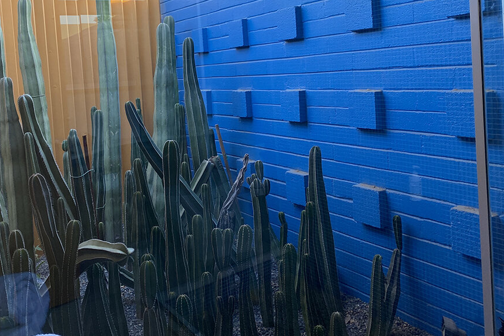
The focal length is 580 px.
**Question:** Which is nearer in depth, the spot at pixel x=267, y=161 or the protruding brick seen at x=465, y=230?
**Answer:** The protruding brick seen at x=465, y=230.

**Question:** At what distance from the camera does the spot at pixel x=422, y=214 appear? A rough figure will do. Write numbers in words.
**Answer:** One hundred ninety-six centimetres.

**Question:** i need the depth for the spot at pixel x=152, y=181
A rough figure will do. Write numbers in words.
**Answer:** One hundred ninety-seven centimetres.

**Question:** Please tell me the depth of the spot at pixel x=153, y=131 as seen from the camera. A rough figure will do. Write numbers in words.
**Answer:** One hundred ninety-eight centimetres.

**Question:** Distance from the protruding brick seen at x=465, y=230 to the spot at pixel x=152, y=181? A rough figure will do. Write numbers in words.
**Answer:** One hundred three centimetres.

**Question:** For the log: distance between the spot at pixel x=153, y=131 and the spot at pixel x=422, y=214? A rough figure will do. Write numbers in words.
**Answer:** Ninety-four centimetres.

